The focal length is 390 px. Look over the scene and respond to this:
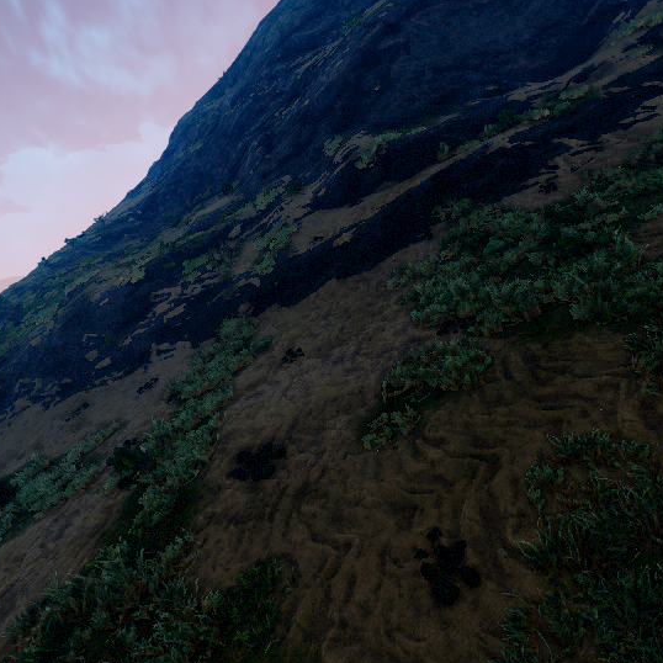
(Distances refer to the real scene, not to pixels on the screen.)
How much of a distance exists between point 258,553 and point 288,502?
1.82 ft

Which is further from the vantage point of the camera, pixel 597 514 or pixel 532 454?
pixel 532 454

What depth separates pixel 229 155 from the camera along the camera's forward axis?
25.2 metres

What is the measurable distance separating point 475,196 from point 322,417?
7.79 metres

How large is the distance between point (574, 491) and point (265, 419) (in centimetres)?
437

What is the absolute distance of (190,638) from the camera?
10.4ft

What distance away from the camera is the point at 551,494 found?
275 cm

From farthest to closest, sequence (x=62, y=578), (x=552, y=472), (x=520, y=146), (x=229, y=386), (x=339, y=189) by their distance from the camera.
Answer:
(x=339, y=189), (x=520, y=146), (x=229, y=386), (x=62, y=578), (x=552, y=472)

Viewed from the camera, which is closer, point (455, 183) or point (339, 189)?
point (455, 183)

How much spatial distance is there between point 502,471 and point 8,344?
893 inches

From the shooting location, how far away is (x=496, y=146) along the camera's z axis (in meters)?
10.7

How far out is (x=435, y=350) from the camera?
208 inches

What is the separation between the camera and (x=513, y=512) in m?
2.76

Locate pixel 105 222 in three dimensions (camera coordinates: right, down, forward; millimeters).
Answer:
(-17093, -8327, 29875)

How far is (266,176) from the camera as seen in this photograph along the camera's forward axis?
18.7 m

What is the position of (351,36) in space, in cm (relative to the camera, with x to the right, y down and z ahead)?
(105, -1535, 1967)

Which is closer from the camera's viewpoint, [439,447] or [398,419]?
[439,447]

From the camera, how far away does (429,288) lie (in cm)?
716

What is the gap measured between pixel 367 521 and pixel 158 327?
12.4m

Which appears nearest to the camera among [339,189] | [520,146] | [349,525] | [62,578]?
[349,525]

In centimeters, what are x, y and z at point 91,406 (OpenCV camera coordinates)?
(-729, 223, 1233)

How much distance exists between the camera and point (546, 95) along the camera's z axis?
472 inches

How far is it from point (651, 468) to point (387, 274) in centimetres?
758
